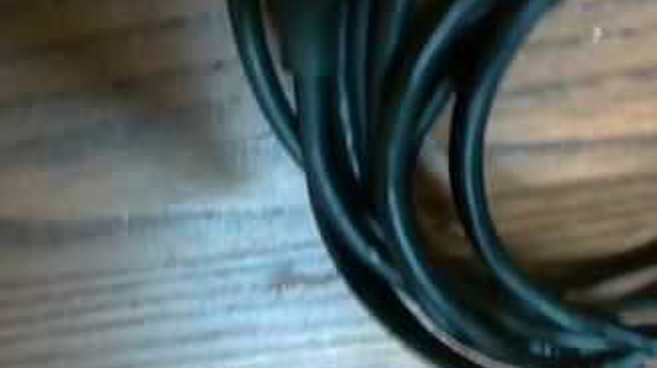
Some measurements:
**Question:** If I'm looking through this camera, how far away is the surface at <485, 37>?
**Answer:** 8.2 cm

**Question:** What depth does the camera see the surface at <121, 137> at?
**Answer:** 10.4 cm

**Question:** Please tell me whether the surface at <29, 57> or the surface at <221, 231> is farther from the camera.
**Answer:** The surface at <221, 231>

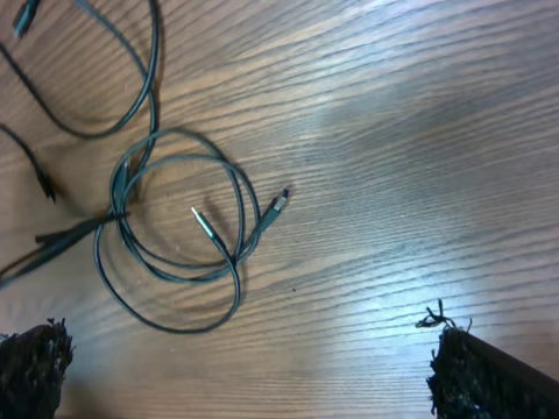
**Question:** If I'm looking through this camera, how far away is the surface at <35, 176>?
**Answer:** 36.5 cm

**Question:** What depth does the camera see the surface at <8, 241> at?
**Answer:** 41.5 cm

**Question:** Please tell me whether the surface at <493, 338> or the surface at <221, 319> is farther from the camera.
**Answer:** The surface at <221, 319>

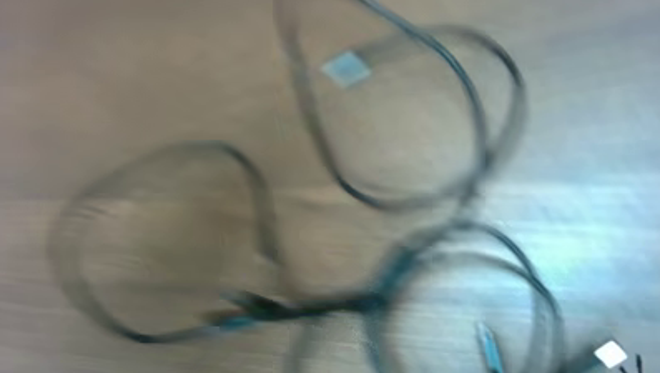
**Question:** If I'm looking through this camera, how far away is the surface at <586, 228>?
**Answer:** 32.8 cm

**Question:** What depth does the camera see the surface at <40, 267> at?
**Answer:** 50.5 cm

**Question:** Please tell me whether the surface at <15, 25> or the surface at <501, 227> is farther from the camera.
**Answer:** The surface at <15, 25>

